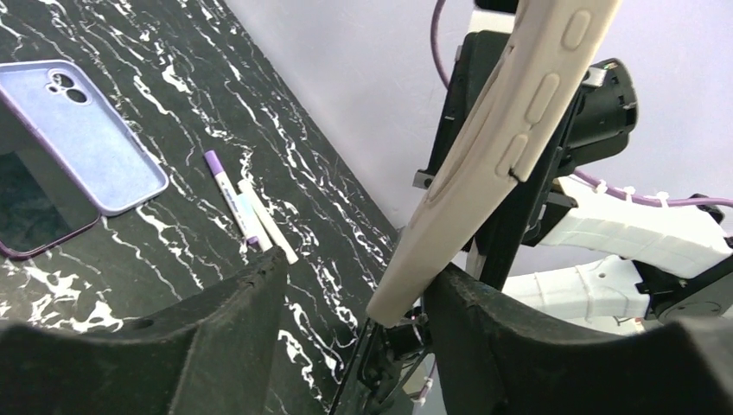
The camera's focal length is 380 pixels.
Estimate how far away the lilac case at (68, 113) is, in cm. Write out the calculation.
Physical span ≈ 15.4 cm
Endpoints: (25, 62), (142, 201)
Span in pixels = sqrt((142 - 25)^2 + (201 - 62)^2) = 182 px
Depth = focal length * physical span / span in pixels = 380 * 15.4 / 182 = 32.2 cm
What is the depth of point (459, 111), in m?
0.210
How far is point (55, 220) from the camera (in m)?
0.289
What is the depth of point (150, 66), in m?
0.444
